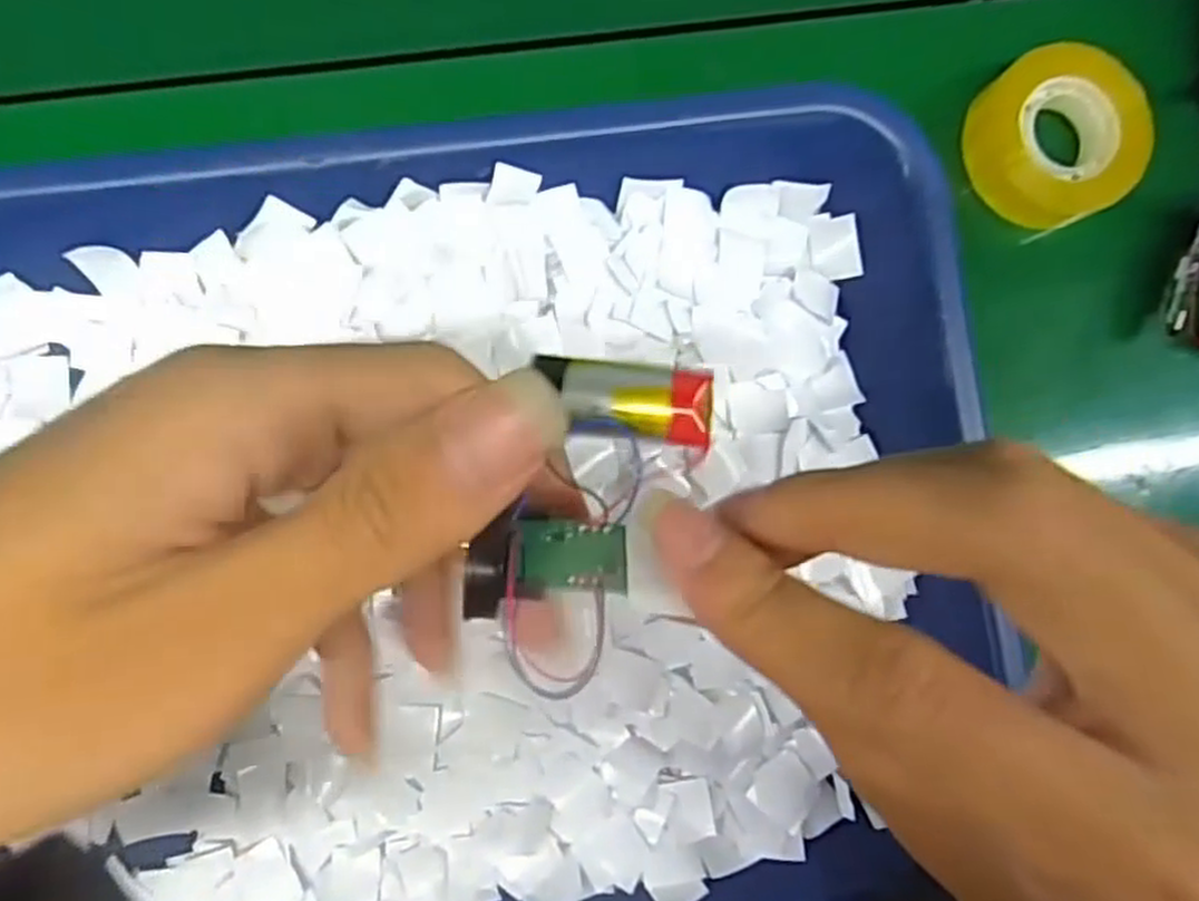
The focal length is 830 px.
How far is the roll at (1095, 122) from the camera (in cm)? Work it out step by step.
Edges: (961, 136), (1155, 136)
Actual size: about 6.7 cm
Apparent size = 1155 - 961 = 194 px
Distance = focal length * actual size / apparent size = 830 * 6.7 / 194 = 28.7 cm
